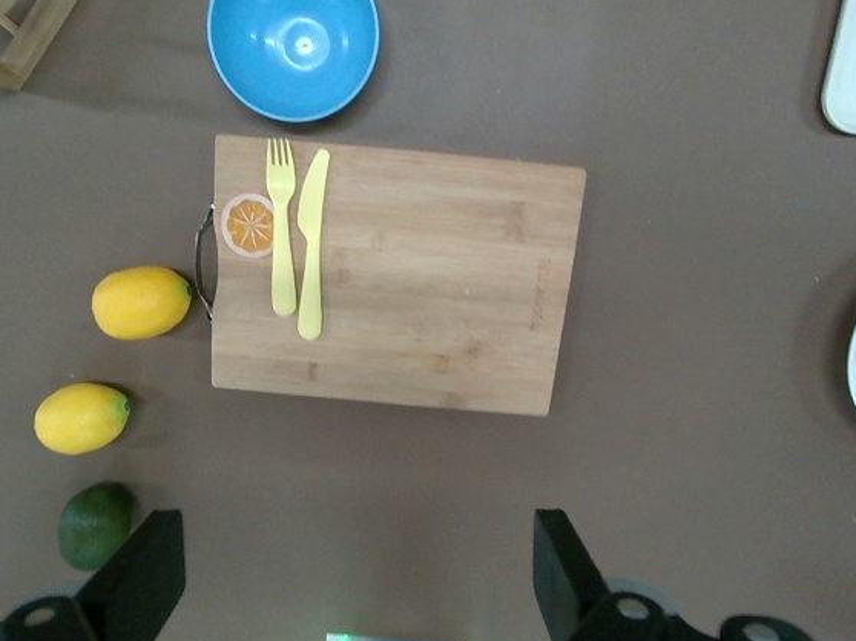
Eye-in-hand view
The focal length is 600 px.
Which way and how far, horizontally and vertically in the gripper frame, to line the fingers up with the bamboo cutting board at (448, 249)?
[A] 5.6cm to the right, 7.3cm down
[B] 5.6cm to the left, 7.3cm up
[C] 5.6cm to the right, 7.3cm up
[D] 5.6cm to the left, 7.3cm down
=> [C]
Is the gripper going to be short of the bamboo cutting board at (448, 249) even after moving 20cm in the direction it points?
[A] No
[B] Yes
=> [B]
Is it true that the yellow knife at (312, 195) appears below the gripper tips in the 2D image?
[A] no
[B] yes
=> [A]
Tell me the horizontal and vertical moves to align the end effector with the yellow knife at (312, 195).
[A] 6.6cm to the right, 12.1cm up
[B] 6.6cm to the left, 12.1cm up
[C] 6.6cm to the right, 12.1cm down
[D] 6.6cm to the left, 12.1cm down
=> [B]
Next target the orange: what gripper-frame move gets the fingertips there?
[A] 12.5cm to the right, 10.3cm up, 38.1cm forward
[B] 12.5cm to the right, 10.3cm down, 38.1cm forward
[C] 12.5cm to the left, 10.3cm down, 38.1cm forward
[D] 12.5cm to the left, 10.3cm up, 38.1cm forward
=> [D]
